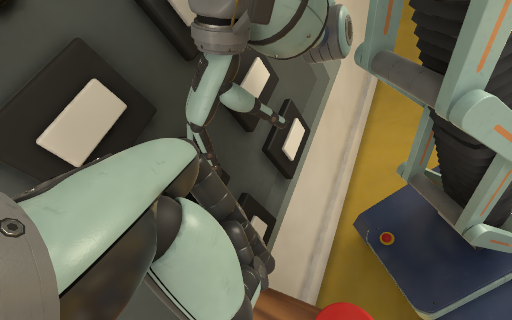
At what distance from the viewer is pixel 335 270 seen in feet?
3.930

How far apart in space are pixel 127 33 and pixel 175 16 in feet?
0.291

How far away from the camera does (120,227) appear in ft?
0.219

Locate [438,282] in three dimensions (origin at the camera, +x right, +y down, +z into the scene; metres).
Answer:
(0.549, 0.368, 0.827)

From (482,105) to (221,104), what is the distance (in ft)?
1.431

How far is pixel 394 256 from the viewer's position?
3.053ft

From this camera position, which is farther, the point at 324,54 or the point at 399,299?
the point at 399,299

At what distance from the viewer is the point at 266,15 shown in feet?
0.752

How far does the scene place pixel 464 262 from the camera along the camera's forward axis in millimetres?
821

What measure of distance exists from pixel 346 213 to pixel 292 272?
42.8cm

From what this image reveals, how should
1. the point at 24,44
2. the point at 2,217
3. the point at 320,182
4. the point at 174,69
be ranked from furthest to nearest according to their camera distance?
1. the point at 320,182
2. the point at 174,69
3. the point at 24,44
4. the point at 2,217

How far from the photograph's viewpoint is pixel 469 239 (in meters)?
0.620

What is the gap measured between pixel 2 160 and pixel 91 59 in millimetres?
164

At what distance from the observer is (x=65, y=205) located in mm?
63

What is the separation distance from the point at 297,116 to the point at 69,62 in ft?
1.835

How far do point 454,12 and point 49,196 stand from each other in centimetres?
47.4

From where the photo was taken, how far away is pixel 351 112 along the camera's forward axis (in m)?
1.493

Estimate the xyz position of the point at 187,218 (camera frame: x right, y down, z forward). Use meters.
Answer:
(-0.022, 0.019, 0.087)

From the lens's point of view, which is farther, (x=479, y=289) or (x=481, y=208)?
(x=479, y=289)

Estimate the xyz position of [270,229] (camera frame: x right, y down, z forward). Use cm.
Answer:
(3.7, 17.6, 69.8)

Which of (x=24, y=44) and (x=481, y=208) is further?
(x=481, y=208)

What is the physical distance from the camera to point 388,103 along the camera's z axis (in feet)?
5.186

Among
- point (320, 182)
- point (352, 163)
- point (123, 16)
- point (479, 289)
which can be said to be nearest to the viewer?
point (123, 16)
